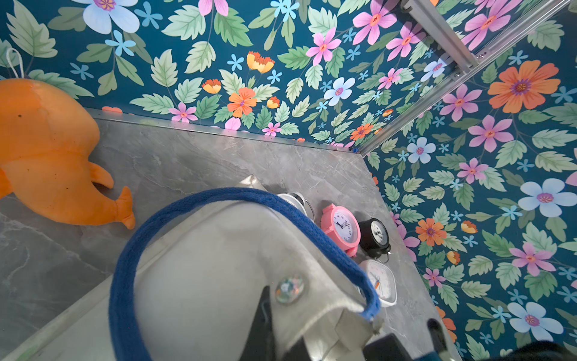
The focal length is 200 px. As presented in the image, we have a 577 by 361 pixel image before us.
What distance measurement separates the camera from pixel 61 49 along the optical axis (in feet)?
1.01

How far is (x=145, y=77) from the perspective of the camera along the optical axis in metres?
0.38

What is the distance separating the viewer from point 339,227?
539 mm

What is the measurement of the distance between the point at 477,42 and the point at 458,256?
1.927ft

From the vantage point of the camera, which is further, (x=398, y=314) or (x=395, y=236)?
(x=395, y=236)

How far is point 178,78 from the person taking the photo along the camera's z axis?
0.40m

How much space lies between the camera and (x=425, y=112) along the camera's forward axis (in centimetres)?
71.2

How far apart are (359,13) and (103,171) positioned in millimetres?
538

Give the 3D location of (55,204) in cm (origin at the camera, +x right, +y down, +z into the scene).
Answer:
(-28.5, 2.6, 25.6)

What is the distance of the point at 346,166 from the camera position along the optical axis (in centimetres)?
75.7

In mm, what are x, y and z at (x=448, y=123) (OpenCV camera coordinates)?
(558, -181, 660)

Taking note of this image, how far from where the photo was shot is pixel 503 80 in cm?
55.7

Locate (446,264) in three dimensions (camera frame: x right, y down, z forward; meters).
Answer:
(0.564, 0.258, 0.675)

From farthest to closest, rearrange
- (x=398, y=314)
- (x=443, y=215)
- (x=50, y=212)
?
(x=443, y=215) > (x=398, y=314) > (x=50, y=212)

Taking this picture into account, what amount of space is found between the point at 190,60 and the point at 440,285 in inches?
37.74

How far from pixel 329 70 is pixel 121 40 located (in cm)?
41.7

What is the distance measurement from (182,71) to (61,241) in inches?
12.68

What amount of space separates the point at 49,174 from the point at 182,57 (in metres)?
0.26

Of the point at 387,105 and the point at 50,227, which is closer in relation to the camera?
the point at 50,227

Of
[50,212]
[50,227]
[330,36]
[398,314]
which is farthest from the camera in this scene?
[398,314]

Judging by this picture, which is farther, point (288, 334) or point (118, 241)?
point (118, 241)

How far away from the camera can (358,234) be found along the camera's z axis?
0.54 m

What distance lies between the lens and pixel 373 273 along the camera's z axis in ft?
1.68
